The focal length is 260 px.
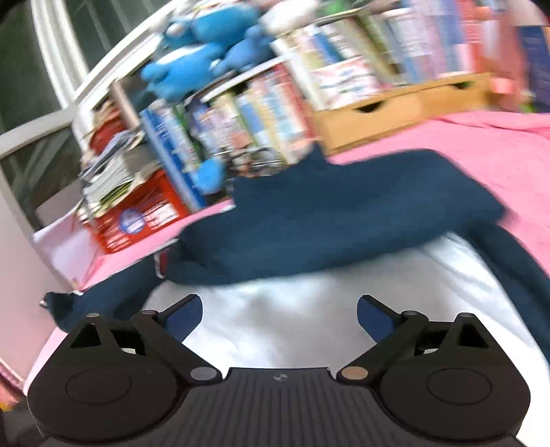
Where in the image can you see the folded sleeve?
(508,260)

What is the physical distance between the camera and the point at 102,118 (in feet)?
1.852

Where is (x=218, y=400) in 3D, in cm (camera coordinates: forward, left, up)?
(4.5, 1.3, -3.5)

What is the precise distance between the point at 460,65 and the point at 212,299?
66.4 centimetres

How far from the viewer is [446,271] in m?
0.173

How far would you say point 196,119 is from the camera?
1.675 feet

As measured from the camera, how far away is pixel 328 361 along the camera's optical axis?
14.5 cm

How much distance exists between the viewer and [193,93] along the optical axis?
48.7 centimetres

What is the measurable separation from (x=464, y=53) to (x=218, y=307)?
0.689 metres

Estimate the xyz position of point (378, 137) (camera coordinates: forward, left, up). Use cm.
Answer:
(48.1, -20.5, 20.7)

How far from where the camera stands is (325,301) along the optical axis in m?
0.186

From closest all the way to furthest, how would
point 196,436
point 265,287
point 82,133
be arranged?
point 196,436 < point 265,287 < point 82,133

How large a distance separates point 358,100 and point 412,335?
508mm

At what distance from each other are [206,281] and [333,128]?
1.361 feet

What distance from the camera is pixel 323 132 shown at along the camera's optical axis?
0.506 m

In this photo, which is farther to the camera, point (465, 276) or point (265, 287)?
point (265, 287)

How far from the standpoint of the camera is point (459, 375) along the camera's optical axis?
0.045m

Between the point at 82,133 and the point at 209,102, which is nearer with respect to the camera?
the point at 209,102
